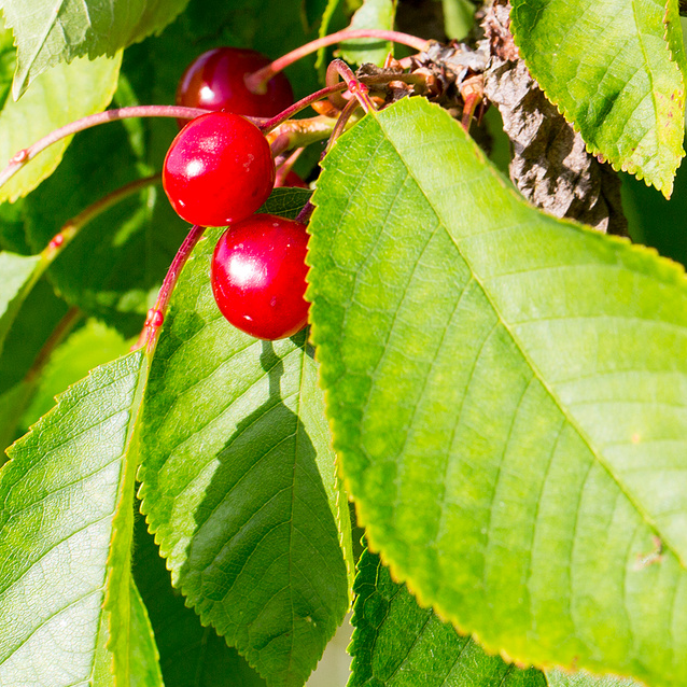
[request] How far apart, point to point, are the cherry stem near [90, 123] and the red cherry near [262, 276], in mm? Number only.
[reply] 34
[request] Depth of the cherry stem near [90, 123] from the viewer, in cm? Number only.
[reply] 18.4
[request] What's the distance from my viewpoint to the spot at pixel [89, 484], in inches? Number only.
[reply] 6.6
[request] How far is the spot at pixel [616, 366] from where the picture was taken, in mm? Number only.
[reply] 142
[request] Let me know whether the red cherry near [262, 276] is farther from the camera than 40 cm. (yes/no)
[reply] No.
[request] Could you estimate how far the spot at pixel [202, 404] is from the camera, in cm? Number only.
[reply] 17.5
